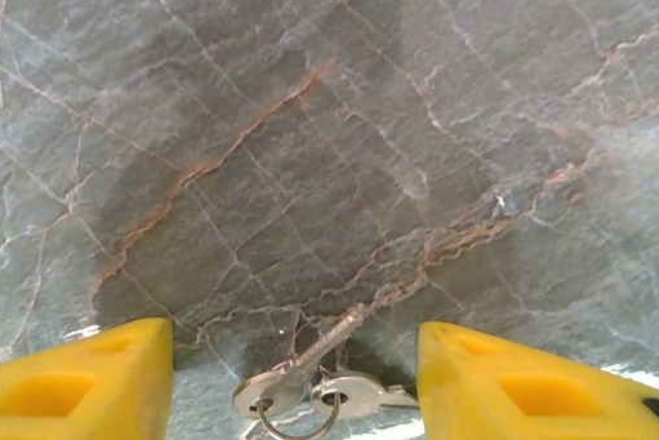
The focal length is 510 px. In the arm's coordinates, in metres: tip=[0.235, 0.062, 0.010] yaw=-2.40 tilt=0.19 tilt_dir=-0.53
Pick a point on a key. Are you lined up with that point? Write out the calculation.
Key: at (295, 363)
Going straight down, the gripper lands at: (297, 342)
Offset right in the picture ≈ 0.000 m
Offset up in the picture ≈ -0.004 m
Picture right, in the arm's axes = (cos(yaw), sin(yaw)) = (cos(-2.40), sin(-2.40)) = (-0.737, -0.675)
Picture up, in the arm's axes = (-sin(yaw), cos(yaw)) = (0.675, -0.737)
Move = offset right * picture right + offset up * picture up = 0.000 * (-0.737, -0.675) + (-0.004) * (0.675, -0.737) = (-0.003, 0.003) m
Target = tip + move = (0.235, 0.062) + (-0.003, 0.003) = (0.232, 0.065) m
Distance to move = sqrt((-0.003)^2 + 0.003^2) = 0.004 m
Lined up (within 0.02 m)? 0.004 < 0.02, so yes
